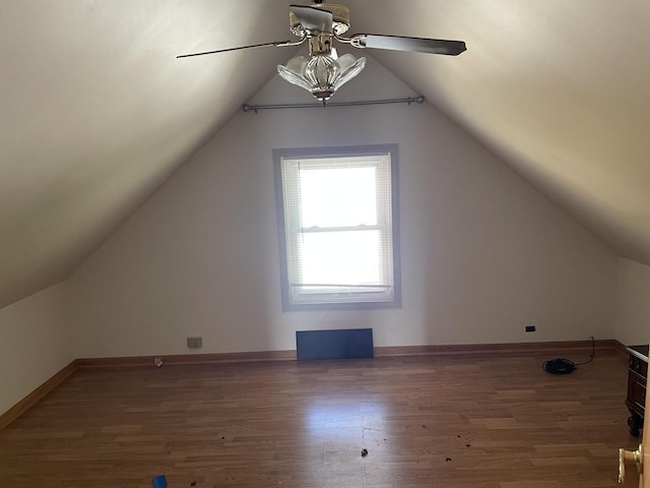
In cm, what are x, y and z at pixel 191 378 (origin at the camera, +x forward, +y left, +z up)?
(417, 116, -117)

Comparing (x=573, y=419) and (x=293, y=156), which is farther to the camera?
(x=293, y=156)

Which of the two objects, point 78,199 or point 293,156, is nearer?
point 78,199

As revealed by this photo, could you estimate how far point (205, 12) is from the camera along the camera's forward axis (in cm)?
200

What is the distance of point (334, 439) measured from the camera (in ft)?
10.4

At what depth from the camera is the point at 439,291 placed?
170 inches

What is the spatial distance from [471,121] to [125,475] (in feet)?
10.8

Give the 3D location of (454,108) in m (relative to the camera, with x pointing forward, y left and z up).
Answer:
(3.52, -0.95, 1.00)

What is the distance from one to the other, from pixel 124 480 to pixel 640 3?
3.26 meters

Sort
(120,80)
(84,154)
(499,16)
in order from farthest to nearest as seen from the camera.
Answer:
(84,154) > (120,80) > (499,16)

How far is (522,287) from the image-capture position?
14.1 ft

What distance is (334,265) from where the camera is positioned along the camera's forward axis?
437 cm

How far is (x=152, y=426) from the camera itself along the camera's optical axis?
135 inches

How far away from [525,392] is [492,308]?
873 mm

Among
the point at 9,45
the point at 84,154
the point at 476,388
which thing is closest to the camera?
the point at 9,45

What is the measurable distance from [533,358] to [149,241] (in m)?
3.58

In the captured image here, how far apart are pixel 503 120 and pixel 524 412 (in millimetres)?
2039

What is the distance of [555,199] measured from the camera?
3.95m

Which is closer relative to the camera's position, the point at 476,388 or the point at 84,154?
the point at 84,154

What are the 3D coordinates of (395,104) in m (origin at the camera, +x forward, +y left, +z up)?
(4.09, -0.60, 1.19)

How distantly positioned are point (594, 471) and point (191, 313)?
130 inches

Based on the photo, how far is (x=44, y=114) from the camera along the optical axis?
172 cm

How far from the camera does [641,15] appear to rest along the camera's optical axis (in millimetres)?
1108
